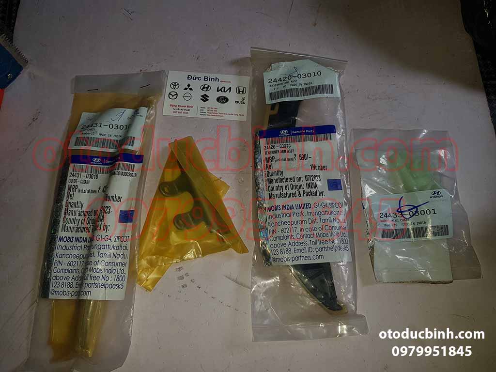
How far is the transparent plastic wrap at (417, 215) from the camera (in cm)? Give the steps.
Endpoints: (404, 129), (428, 283)
Real span ≈ 15.4 cm
Span in the image = sqrt((428 - 404)^2 + (283 - 129)^2) = 156 px
Focal length ≈ 370 px
Distance from the camera = focal length * real span / span in the image = 370 * 15.4 / 156 = 36.5 cm
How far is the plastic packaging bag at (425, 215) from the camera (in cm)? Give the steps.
Endpoints: (406, 129), (430, 283)
Real span ≈ 15.4 cm
Span in the image = sqrt((430 - 406)^2 + (283 - 129)^2) = 156 px
Distance from the camera = focal length * real span / span in the image = 370 * 15.4 / 156 = 36.5 cm
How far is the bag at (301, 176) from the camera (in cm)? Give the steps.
Endpoints: (308, 54), (308, 339)
Real span ≈ 28.5 cm
Span in the image = 339 - 54 = 285 px
Distance from the camera = focal length * real span / span in the image = 370 * 28.5 / 285 = 37.0 cm
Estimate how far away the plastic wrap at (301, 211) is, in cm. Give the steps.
Endpoints: (292, 53), (310, 339)
Real span ≈ 28.7 cm
Span in the image = sqrt((310 - 292)^2 + (339 - 53)^2) = 287 px
Distance from the camera = focal length * real span / span in the image = 370 * 28.7 / 287 = 37.0 cm
